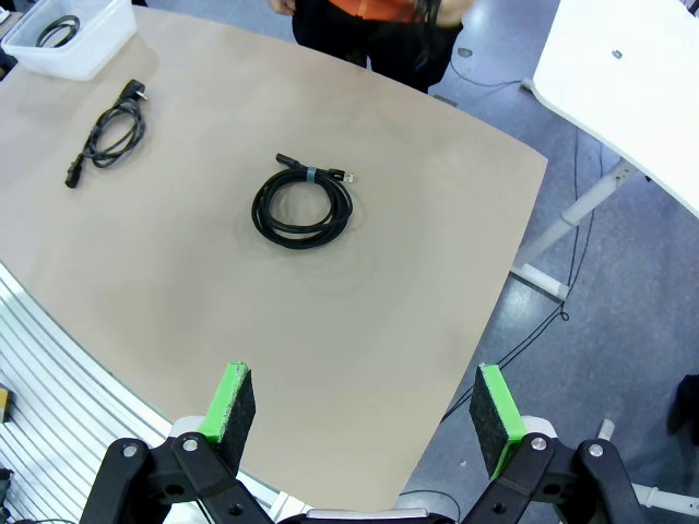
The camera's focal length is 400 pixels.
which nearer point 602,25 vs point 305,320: Point 305,320.
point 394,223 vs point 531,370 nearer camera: Point 394,223.
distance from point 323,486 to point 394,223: 34.5 cm.
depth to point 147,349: 46.2 cm.
